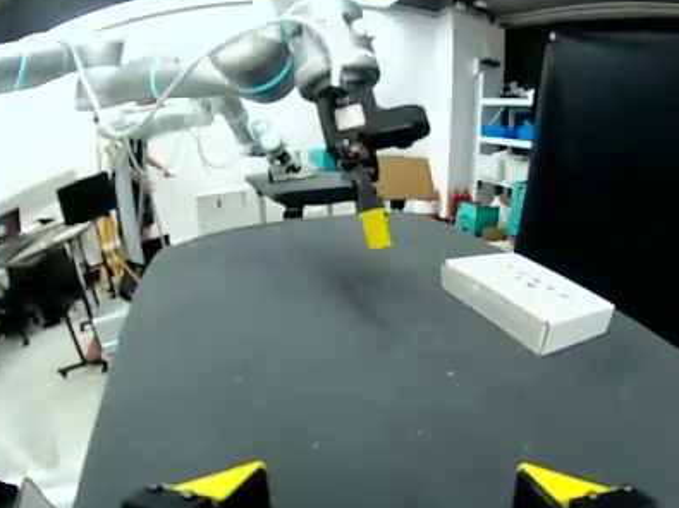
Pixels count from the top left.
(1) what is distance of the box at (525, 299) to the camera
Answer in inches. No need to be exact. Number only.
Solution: 15
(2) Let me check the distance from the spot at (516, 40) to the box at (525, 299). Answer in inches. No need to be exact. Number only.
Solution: 162
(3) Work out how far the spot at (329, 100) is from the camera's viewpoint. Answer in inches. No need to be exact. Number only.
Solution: 15
